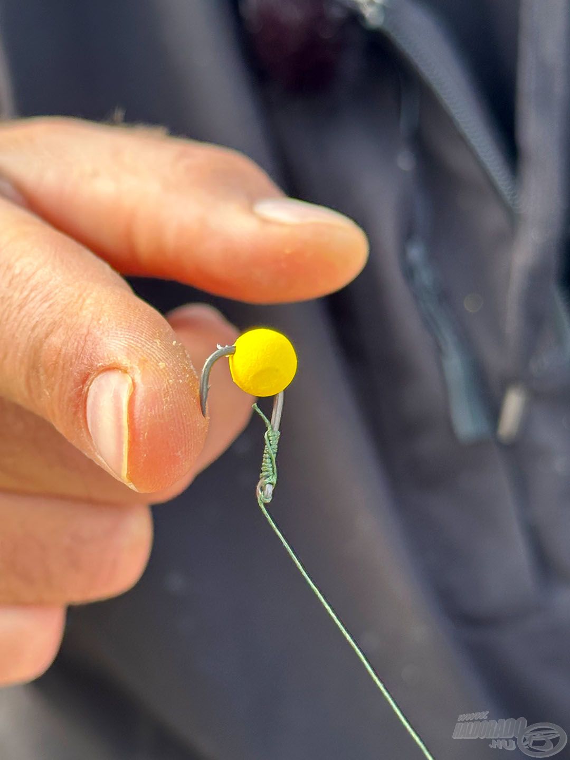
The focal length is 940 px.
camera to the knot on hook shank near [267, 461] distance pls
around 11.6 cm

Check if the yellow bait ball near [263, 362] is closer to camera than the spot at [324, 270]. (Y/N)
Y

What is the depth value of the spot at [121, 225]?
around 14.1 cm

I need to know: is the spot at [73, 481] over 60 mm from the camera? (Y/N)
Y

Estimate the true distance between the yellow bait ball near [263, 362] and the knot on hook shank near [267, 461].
around 1.5 cm

